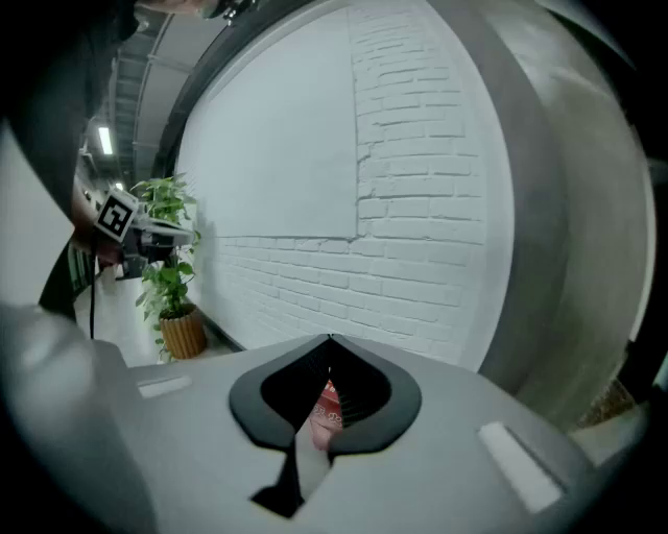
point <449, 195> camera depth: 33.9 cm
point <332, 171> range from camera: 47.7 cm
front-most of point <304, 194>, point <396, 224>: Point <396, 224>
